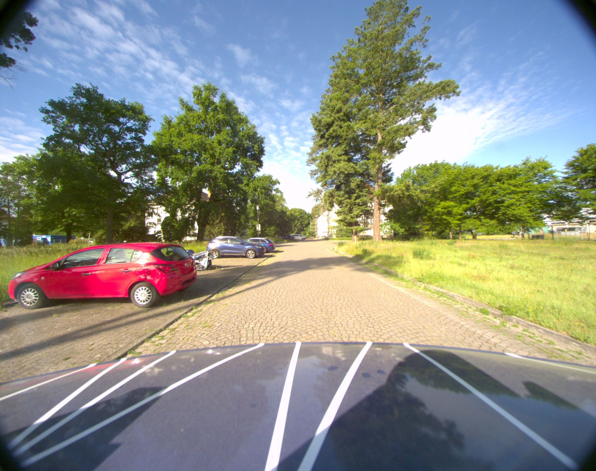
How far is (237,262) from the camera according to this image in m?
13.7

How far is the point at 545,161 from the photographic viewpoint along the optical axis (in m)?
24.8

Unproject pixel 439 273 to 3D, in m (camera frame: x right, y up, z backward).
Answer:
(5.28, -1.33, -7.89)

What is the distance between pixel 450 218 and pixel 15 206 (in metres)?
64.2

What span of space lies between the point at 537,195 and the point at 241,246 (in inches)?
1244

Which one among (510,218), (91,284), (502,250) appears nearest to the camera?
(91,284)

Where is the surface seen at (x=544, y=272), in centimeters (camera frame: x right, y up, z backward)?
(897, -128, -765)

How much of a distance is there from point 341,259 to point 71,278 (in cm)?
1244

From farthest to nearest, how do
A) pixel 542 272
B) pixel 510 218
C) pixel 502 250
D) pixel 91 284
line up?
1. pixel 510 218
2. pixel 502 250
3. pixel 542 272
4. pixel 91 284

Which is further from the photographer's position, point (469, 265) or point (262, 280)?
point (469, 265)

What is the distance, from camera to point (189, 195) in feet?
126

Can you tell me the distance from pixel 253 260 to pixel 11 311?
1026cm

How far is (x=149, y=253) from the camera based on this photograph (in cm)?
495

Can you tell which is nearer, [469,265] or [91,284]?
[91,284]

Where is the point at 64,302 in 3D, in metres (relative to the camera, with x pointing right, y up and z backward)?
(-5.19, -1.42, -4.63)

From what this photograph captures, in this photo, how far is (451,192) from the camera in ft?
106

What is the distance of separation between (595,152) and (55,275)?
122 feet

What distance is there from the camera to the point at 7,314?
480 cm

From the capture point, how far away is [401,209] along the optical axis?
941 inches

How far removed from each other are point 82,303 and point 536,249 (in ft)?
80.3

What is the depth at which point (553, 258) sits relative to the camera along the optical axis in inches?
435

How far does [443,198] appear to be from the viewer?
1256 inches
